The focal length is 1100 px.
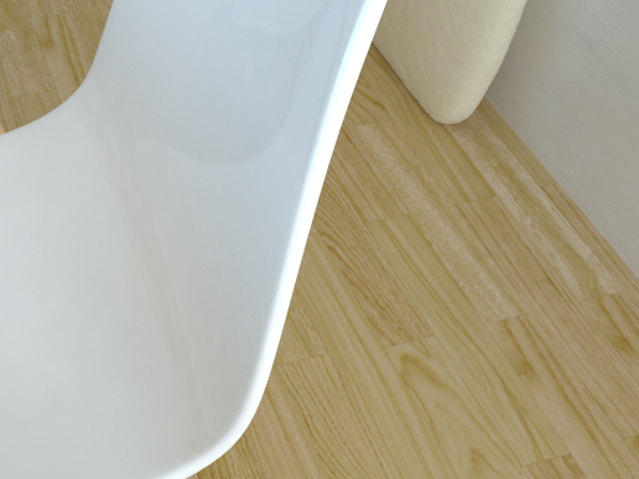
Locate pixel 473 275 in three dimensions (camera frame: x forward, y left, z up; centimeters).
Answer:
(164, -22, -5)

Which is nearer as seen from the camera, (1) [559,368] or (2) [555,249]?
(1) [559,368]

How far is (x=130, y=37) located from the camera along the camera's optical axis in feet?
3.10

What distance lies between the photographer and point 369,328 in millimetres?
1538

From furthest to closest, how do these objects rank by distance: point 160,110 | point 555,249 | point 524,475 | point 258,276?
point 555,249
point 524,475
point 160,110
point 258,276

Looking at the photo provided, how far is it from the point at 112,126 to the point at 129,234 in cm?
11

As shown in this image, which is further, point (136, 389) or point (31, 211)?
point (31, 211)

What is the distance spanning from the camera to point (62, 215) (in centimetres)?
97

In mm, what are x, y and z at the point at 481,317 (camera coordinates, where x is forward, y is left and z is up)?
(1578, -224, -108)

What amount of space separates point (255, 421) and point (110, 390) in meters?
0.58

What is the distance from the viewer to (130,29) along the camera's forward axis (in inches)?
37.1

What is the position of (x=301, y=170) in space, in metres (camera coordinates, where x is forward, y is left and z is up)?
(0.67, 0.01, 0.04)

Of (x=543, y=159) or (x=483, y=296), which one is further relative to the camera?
(x=543, y=159)

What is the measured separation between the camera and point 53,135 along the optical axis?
3.33 feet

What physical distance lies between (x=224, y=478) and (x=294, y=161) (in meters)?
0.74

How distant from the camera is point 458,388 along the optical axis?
1.48m

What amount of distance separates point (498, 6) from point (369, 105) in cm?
33

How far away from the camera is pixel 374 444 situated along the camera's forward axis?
140 centimetres

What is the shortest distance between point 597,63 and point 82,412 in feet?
3.55

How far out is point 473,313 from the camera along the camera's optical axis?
158 centimetres

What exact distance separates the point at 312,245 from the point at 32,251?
0.73m

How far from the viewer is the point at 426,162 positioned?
5.94 ft

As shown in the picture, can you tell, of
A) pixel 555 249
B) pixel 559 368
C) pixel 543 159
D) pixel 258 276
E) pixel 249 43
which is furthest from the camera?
pixel 543 159
